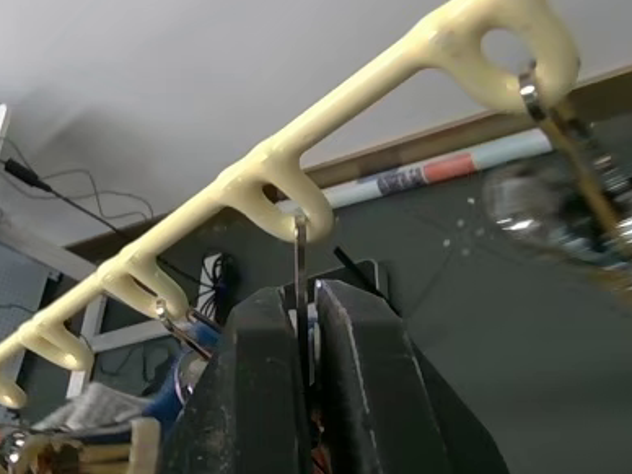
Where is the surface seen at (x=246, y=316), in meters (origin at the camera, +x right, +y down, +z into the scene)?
(-0.009, 0.010, 0.083)

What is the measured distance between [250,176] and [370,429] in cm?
5.6

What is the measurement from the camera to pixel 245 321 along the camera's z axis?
0.081m

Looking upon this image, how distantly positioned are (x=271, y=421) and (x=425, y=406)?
1.7 cm

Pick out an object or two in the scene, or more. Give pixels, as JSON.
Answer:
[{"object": "metal clip", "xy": [298, 276]}]

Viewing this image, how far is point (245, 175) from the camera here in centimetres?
11.1

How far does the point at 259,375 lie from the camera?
7.1cm

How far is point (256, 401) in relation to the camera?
0.068m

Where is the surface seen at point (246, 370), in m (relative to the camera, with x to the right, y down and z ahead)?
(-0.008, 0.015, 0.072)

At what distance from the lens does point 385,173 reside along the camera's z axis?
130.8cm

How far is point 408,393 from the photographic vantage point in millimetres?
71

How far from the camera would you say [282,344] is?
0.254 feet

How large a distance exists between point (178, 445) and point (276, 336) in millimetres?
19

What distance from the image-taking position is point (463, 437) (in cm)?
6.8
